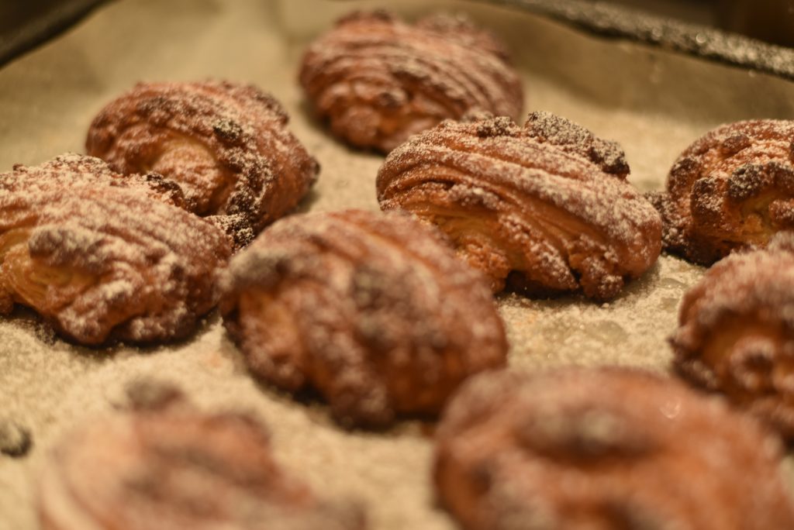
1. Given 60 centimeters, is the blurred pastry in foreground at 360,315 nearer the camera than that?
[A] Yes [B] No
A
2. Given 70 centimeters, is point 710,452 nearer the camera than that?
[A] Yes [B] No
A
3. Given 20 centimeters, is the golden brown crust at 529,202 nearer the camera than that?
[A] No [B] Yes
A
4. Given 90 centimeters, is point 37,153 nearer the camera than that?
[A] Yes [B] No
A
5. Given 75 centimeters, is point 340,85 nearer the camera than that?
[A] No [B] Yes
B
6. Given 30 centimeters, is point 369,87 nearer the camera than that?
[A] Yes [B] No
B
